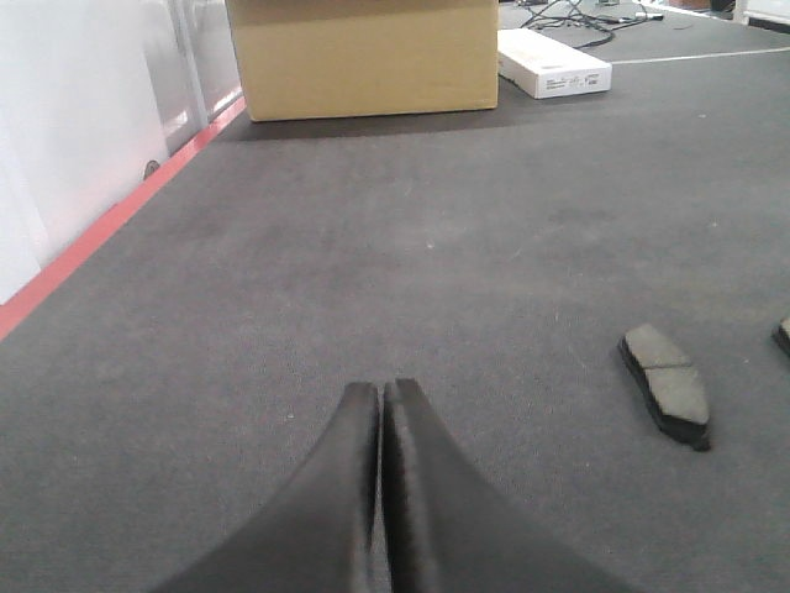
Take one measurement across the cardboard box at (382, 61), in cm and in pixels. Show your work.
Real size ≈ 45.4 cm
Endpoints: (238, 61), (496, 61)
Size in pixels = 496 - 238 = 258 px
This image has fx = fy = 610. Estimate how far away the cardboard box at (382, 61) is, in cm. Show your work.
Distance from the camera = focal length × real size / size in pixels = 610 × 45.4 / 258 = 107.3 cm
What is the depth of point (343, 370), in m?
0.45
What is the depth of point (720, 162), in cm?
75.8
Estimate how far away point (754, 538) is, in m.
0.30
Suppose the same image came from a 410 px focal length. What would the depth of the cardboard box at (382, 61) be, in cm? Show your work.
Distance from the camera = focal length × real size / size in pixels = 410 × 45.4 / 258 = 72.1 cm
